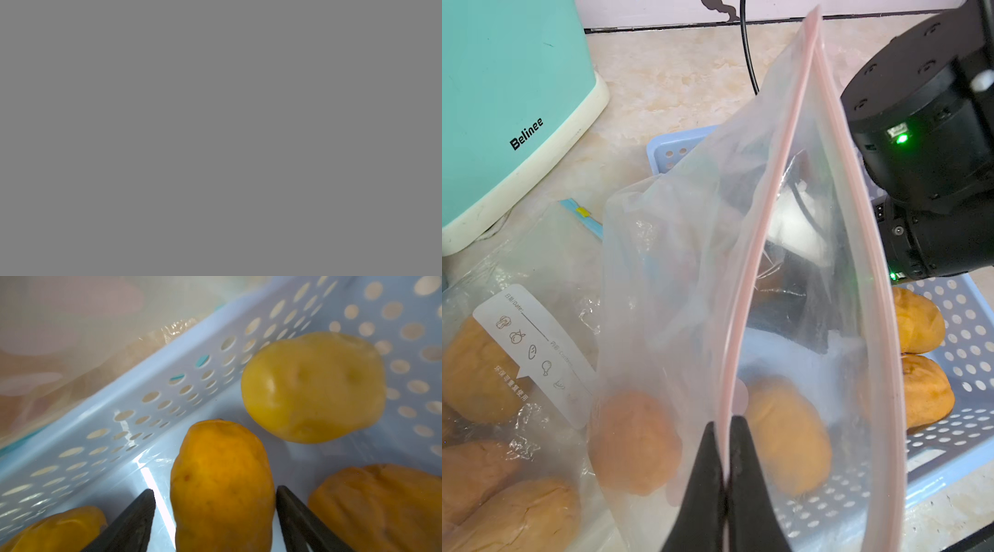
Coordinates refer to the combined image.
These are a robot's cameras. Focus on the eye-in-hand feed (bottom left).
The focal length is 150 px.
**Question:** Estimate the camera's range to the orange potato at pixel column 222, row 479.
**Answer:** 7.4 cm

**Question:** Which direction and how far sideways to align the fingertips with the orange potato at pixel column 222, row 479?
**Answer:** 0.3 cm right

**Question:** Along the gripper frame's vertical axis, how far is the orange potato at pixel column 222, row 479 from where the gripper points?
**Answer:** 2.7 cm up

